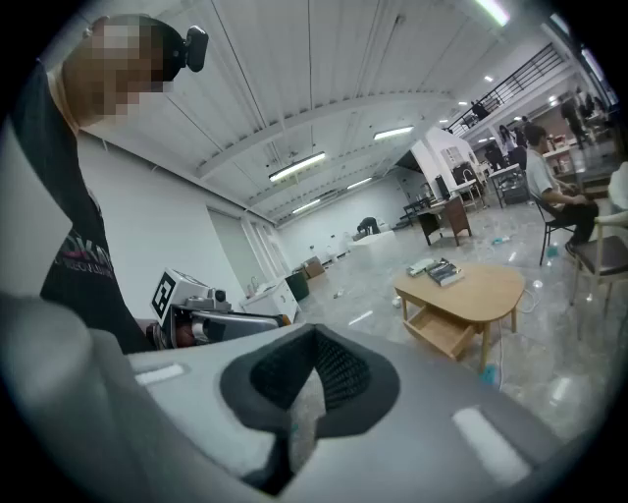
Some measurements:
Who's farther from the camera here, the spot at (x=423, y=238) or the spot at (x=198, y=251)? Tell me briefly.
It would be the spot at (x=423, y=238).
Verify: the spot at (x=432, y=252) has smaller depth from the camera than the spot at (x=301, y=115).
no
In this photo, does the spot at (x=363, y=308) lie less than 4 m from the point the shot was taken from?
yes
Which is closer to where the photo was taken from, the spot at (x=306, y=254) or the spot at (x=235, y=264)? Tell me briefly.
The nearer one is the spot at (x=235, y=264).
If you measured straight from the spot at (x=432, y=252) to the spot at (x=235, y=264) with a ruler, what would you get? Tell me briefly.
That's roughly 3.66 m.
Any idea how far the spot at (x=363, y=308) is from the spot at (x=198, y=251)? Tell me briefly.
Around 2.28 m.
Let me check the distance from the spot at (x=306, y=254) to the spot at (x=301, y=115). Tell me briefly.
Around 4.18 m.
